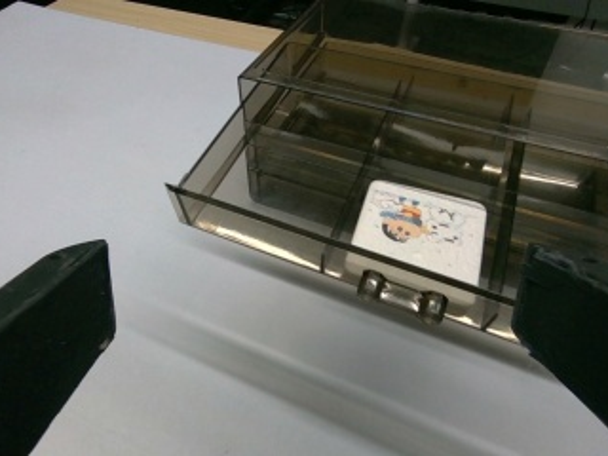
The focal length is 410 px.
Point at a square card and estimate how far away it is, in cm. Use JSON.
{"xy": [418, 225], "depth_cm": 19.6}
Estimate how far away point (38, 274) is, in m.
0.071
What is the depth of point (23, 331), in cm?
6.2
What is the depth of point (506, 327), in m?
0.162
